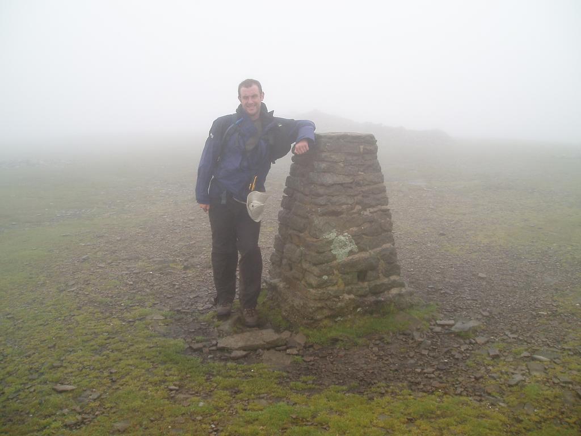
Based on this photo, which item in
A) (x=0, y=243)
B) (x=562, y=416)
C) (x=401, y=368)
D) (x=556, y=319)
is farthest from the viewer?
(x=0, y=243)

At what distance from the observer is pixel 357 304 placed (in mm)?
6012

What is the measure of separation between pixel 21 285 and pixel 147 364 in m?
4.27

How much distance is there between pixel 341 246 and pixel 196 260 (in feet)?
14.8

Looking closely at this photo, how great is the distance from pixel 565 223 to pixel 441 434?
994cm

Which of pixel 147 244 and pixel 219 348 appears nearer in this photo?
pixel 219 348

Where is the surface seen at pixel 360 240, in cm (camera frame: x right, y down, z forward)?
(107, 34, 612)

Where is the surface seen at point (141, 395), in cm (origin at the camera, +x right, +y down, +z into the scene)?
(-166, 197, 443)

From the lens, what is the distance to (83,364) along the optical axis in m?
5.05

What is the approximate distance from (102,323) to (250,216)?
2.90m

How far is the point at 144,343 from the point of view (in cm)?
562

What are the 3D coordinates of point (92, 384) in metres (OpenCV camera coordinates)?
(-2.30, 1.93, 4.64)

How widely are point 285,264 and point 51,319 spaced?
12.4ft

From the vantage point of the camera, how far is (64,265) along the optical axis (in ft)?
29.1

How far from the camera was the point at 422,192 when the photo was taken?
54.1 feet

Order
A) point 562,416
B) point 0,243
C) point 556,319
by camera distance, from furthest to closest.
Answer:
point 0,243 → point 556,319 → point 562,416

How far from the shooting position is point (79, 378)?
4734 mm

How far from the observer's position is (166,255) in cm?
973

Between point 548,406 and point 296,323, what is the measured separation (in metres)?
3.22

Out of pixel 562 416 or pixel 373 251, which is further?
pixel 373 251

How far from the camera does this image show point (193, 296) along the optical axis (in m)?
7.42

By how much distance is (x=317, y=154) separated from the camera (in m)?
5.93

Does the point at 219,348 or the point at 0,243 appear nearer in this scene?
the point at 219,348
